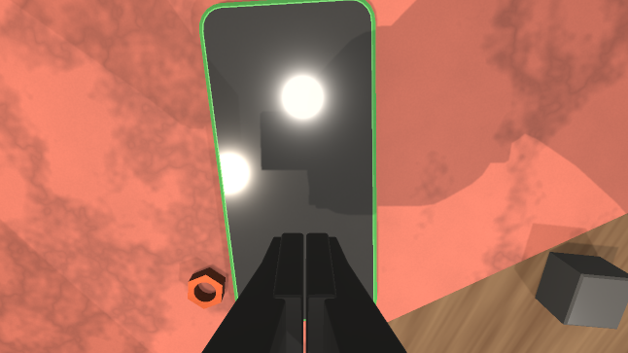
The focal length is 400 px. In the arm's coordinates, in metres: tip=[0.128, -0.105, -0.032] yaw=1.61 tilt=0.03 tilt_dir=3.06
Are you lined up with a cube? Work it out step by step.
Cube: at (584, 290)
Spot straight below the gripper: (304, 210)
Gap right in the picture ≈ 0.124 m
Gap up in the picture ≈ -0.032 m
Picture right, in the arm's axes = (cos(yaw), sin(yaw)) = (cos(1.61), sin(1.61)) = (-0.039, 0.999)
Picture up, in the arm's axes = (-sin(yaw), cos(yaw)) = (-0.999, -0.039)
Move = gap right × picture right + gap up × picture up = 0.124 × (-0.039, 0.999) + (-0.032) × (-0.999, -0.039) = (0.027, 0.125) m
New position = tip + move = (0.128, -0.105) + (0.027, 0.125) = (0.155, 0.020) m
Distance to move = √(0.027² + 0.125²) = 0.128 m
Lined up (within 0.02 m)? 0.128 ≥ 0.02, so no
